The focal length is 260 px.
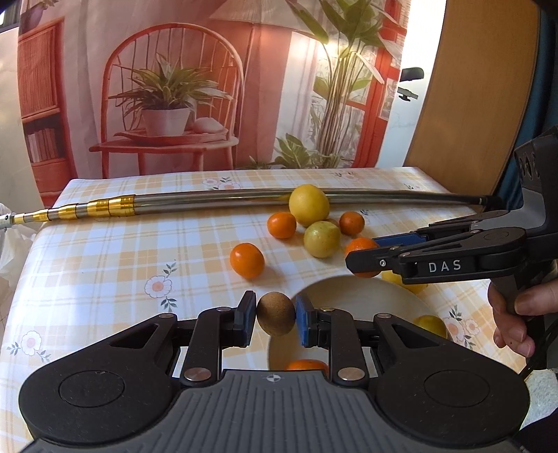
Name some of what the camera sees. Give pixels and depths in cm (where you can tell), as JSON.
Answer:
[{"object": "brown kiwi", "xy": [275, 315], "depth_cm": 13.3}, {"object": "white plate", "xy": [352, 303], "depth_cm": 26.9}, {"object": "checked tablecloth", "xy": [104, 265], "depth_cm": 26.7}, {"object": "long metal telescopic pole", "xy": [243, 200], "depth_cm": 38.1}, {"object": "yellow fruit", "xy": [430, 324]}]

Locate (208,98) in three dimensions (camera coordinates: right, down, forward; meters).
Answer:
(-0.182, -0.382, 0.639)

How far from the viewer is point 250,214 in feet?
1.261

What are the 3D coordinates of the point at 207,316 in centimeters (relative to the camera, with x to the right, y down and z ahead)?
(-2.6, 3.1, 9.6)

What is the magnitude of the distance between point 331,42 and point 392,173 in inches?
16.56

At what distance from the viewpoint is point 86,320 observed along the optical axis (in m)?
0.207

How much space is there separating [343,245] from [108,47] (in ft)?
2.463

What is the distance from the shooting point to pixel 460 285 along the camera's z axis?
318mm

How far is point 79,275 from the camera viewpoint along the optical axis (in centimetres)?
24.6

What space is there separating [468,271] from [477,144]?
2.349 ft

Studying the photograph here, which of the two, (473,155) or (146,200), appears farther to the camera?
(473,155)

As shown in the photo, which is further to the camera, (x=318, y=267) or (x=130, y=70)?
(x=130, y=70)

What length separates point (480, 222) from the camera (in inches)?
6.38

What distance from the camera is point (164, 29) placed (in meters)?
0.471

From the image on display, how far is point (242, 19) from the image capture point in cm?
50.5

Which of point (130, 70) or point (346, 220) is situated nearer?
point (346, 220)

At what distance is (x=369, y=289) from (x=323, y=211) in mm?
130

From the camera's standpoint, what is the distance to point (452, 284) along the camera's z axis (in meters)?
0.319
